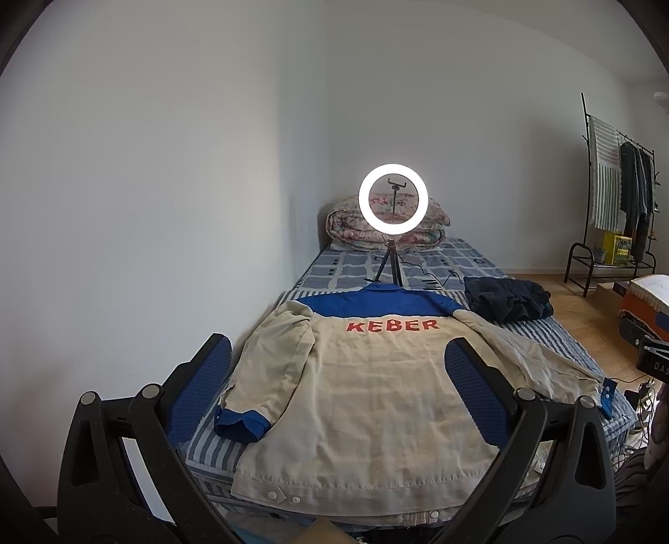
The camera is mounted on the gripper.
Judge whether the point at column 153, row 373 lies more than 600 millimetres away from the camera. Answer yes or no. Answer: no
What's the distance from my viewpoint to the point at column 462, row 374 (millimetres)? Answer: Looks like 95 millimetres.
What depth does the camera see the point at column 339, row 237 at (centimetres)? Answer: The depth is 159.3 centimetres.
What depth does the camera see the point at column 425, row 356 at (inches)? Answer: About 22.8 inches.
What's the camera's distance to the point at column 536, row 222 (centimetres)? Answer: Estimated at 180.8 centimetres.
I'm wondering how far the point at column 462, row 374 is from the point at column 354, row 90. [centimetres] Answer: roughly 227.6 centimetres
